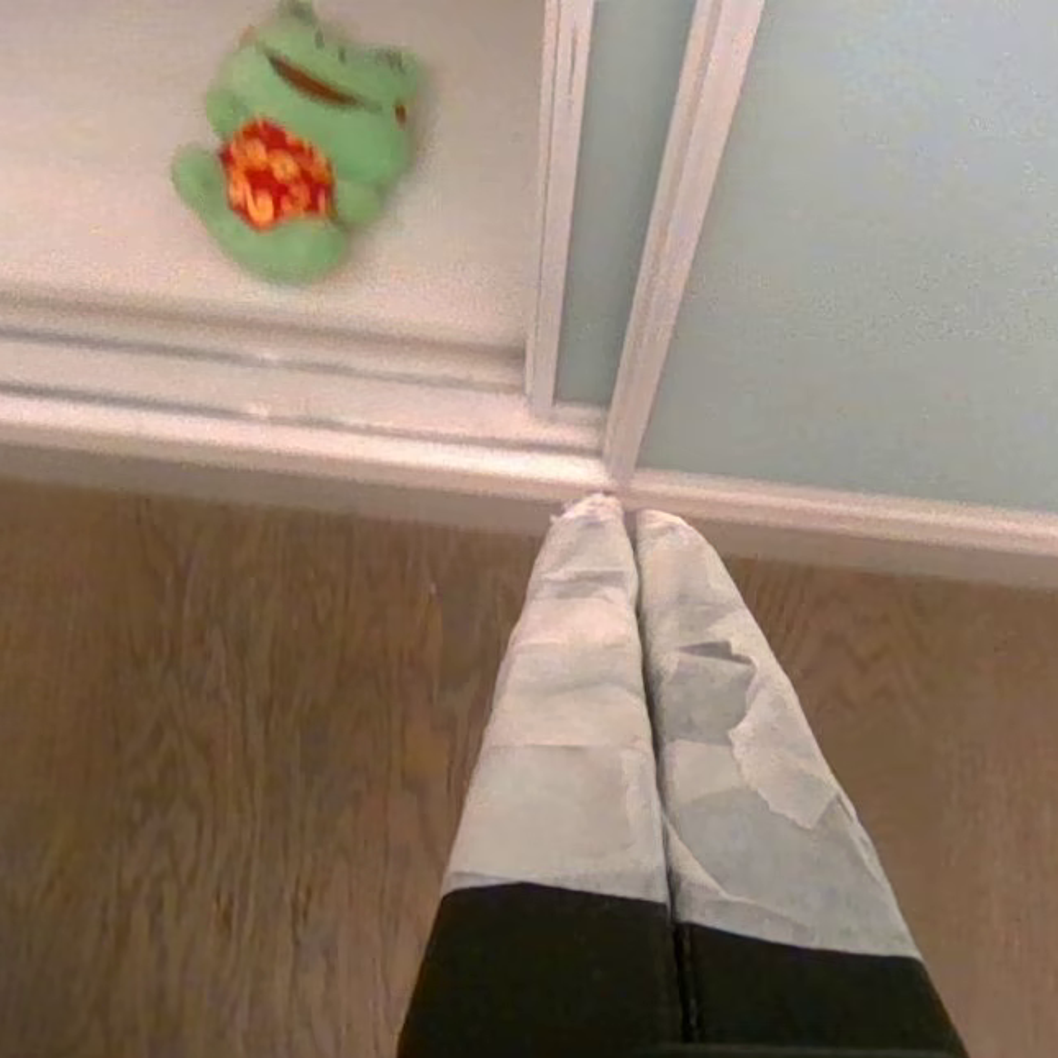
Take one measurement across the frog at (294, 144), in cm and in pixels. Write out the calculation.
True span ≈ 12.7 cm
Opposite edges: (204, 99), (389, 192)
Apparent span = √((389 − 204)² + (192 − 99)²) = 207 px
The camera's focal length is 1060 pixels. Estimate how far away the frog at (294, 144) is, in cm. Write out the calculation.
Depth = focal length × true span / apparent span = 1060 × 12.7 / 207 = 65.0 cm
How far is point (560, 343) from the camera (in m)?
0.596
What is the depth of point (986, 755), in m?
0.695
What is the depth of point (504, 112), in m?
0.749
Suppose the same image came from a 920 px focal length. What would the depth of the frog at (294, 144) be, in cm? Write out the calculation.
Depth = focal length × true span / apparent span = 920 × 12.7 / 207 = 56.4 cm
